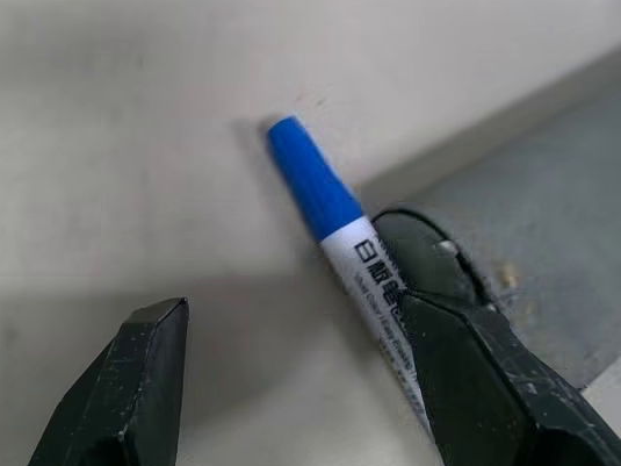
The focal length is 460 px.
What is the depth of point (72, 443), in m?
0.062
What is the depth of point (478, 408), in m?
0.072
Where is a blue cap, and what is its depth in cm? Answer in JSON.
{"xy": [327, 206], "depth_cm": 11.5}
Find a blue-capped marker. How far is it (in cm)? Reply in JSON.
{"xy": [348, 239], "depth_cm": 11.3}
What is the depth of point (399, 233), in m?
0.113
